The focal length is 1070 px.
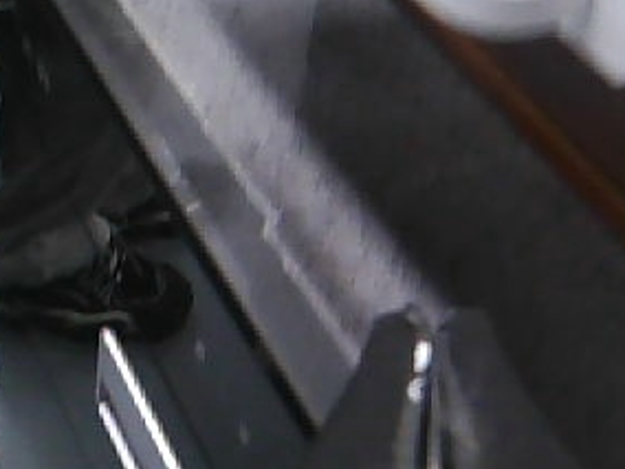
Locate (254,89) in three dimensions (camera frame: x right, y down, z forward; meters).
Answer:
(-0.023, -0.057, 0.428)

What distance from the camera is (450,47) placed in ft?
1.49

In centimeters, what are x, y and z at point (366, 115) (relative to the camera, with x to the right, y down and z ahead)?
(2.1, -4.7, 42.7)

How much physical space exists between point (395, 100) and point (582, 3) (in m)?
0.22

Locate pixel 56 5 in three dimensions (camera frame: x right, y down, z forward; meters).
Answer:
(-0.121, -0.109, 0.520)

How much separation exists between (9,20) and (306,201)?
1.565 feet

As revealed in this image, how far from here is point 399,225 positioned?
0.39 meters

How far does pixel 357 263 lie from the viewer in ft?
1.22

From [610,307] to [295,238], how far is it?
0.368ft

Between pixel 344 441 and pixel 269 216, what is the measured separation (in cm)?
29.5

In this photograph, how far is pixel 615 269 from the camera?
387 mm

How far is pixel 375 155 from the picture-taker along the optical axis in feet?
1.35

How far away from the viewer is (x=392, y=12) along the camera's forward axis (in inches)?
18.94

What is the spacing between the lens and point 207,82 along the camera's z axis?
0.43 m

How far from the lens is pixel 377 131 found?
422 millimetres

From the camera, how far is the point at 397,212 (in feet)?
1.28
